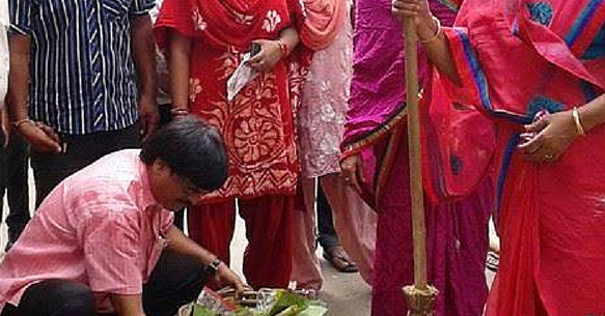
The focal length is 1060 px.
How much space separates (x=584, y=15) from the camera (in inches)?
93.4

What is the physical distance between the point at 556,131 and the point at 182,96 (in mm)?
1702

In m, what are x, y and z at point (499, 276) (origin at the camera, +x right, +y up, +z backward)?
(0.48, -0.29, -2.61)

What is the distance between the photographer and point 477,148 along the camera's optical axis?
9.24 ft

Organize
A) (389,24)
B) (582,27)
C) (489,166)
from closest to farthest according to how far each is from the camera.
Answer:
(582,27), (489,166), (389,24)

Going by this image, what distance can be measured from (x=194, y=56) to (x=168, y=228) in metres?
0.77

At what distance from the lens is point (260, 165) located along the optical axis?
12.7 ft

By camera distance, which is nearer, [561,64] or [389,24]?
[561,64]

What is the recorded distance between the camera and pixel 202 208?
3.89 metres

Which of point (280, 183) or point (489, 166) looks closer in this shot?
point (489, 166)

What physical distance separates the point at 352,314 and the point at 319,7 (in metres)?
1.21

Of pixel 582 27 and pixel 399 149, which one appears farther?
pixel 399 149

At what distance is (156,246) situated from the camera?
318cm

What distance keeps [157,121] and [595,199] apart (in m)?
1.84

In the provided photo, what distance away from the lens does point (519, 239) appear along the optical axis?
254cm

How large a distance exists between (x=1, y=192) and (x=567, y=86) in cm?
182

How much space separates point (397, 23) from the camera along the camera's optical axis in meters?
3.42

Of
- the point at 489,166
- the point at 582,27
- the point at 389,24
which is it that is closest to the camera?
the point at 582,27

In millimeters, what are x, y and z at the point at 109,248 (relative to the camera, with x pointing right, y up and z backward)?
(-529, -247, -2895)

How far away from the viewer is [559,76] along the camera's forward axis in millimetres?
2476

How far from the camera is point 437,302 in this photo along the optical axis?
135 inches

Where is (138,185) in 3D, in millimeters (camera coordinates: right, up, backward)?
(-462, -79, -2971)

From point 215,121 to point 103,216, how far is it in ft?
3.15
